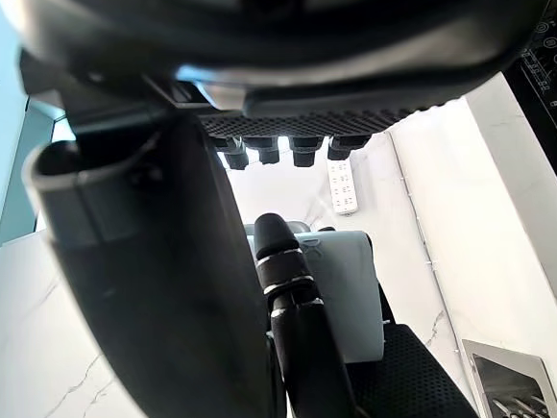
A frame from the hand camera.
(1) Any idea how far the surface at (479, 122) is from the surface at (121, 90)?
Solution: 313 millimeters.
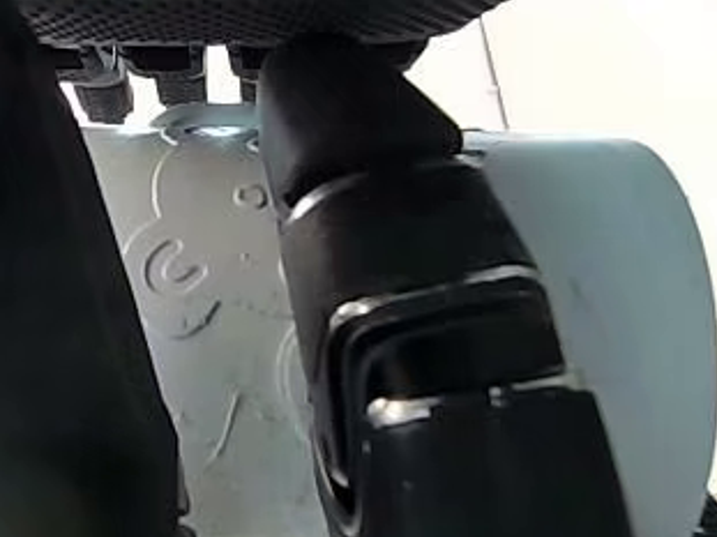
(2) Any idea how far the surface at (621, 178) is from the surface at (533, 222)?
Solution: 14 millimeters.
